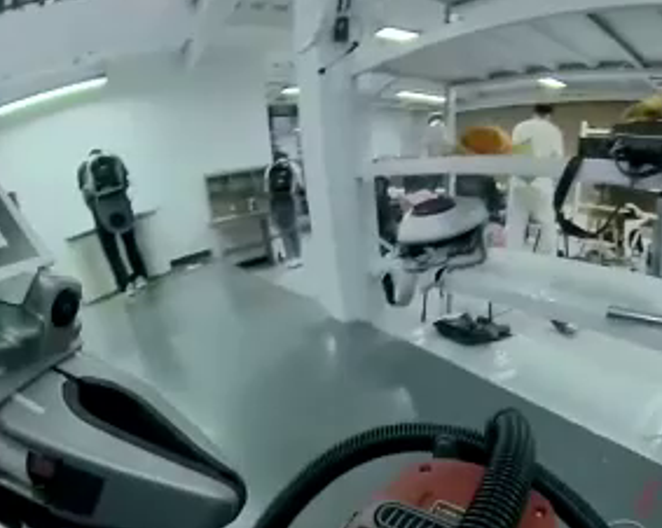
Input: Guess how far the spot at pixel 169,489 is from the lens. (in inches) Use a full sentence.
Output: The camera is separated from the spot at pixel 169,489 by 5.2 inches.
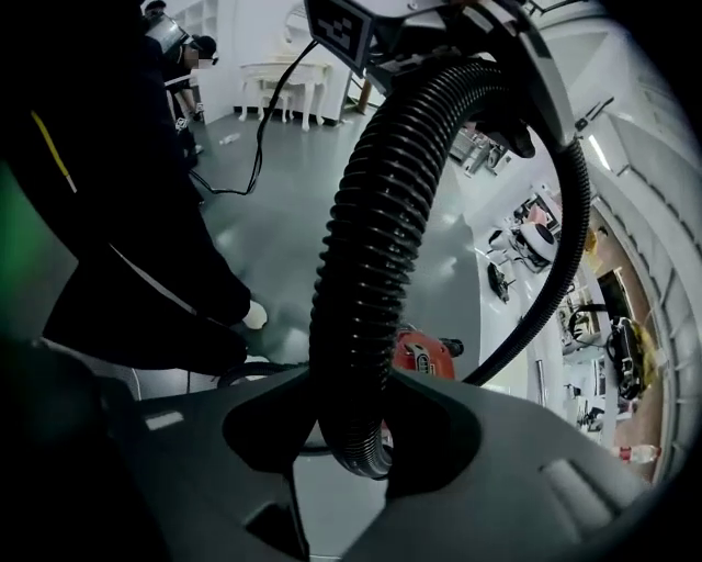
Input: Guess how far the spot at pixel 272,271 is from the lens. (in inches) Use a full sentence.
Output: The camera is separated from the spot at pixel 272,271 by 28.7 inches.
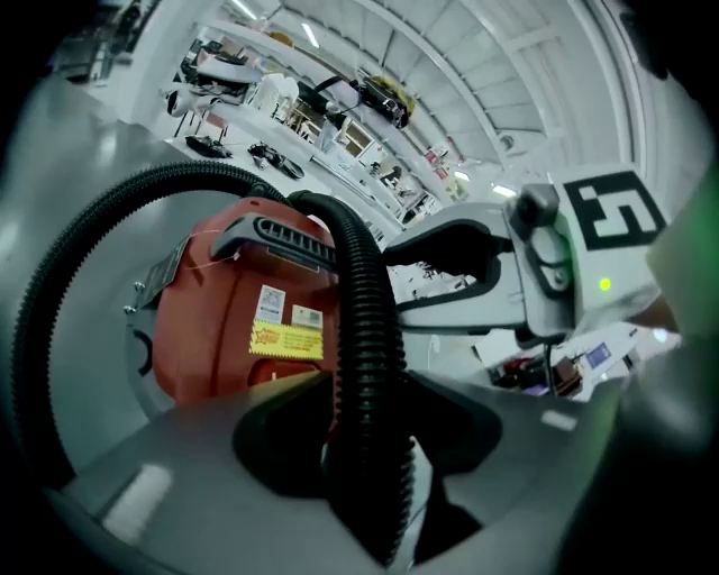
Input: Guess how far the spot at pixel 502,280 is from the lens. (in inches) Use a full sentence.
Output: The camera is separated from the spot at pixel 502,280 by 3.4 inches.
